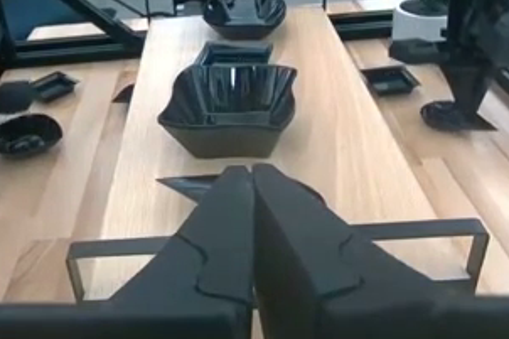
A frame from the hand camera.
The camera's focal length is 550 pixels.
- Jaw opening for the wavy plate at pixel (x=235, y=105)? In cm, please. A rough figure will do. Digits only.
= 9
